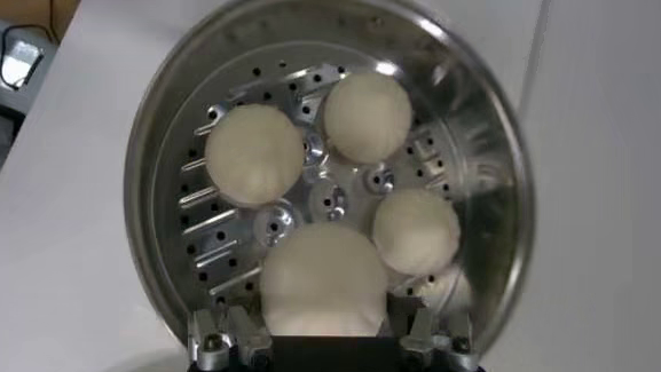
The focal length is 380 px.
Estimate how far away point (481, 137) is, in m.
0.308
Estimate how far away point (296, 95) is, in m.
0.322
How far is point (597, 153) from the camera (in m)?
0.564
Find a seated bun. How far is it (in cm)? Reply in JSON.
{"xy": [416, 230], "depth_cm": 29.1}
